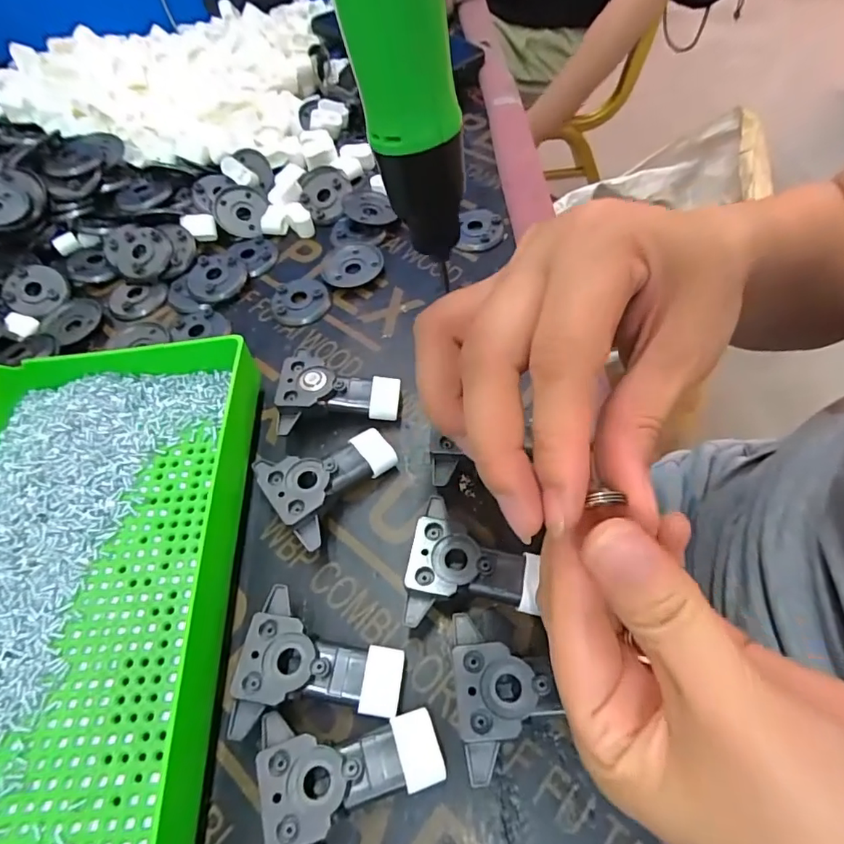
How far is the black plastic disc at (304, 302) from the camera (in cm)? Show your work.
Edges: (271, 301), (330, 301)
True span ≈ 4.0 cm
Span in the image = 330 - 271 = 59 px
Focal length ≈ 520 px
Depth = focal length · true span / span in the image = 520 · 4.0 / 59 = 35.3 cm
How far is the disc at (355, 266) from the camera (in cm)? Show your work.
Edges: (320, 266), (384, 266)
True span ≈ 4.5 cm
Span in the image = 384 - 320 = 64 px
Depth = focal length · true span / span in the image = 520 · 4.5 / 64 = 36.6 cm
